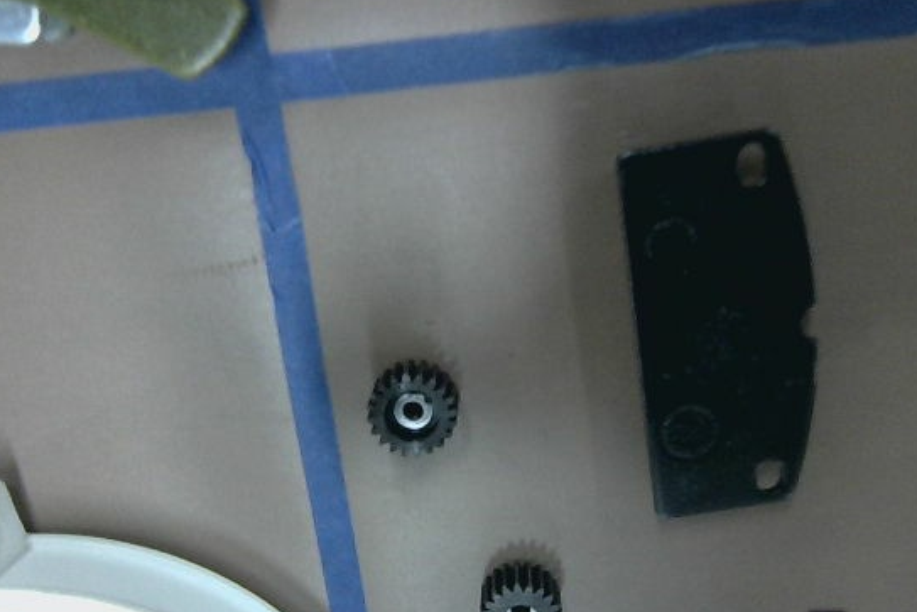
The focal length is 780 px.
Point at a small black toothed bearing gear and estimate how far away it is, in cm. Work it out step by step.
Pixel: (414, 404)
Opposite edges: (413, 360), (413, 455)
Apparent size = 455 - 360 = 95 px
Real size ≈ 2.3 cm
Distance = focal length * real size / apparent size = 780 * 2.3 / 95 = 18.9 cm
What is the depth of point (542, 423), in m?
0.198
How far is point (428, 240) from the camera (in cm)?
18.4
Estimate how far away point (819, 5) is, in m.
0.168
